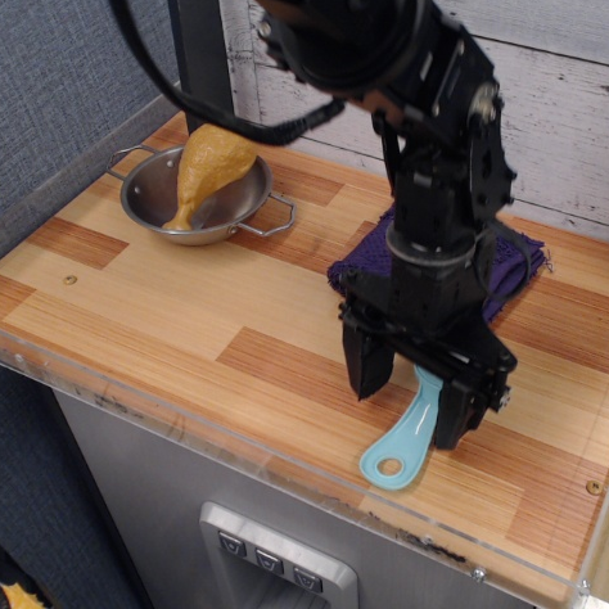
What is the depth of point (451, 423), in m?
0.37
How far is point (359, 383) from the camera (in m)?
0.41
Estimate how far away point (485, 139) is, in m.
0.30
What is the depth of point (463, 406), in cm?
36.2
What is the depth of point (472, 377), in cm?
36.0
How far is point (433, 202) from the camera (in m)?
0.32
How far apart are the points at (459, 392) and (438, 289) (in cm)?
5.0
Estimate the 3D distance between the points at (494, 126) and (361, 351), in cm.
14.2
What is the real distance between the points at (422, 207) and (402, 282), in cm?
4.3
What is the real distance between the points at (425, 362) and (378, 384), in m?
0.05
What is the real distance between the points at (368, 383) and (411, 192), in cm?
12.8
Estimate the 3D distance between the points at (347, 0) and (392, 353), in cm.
24.0
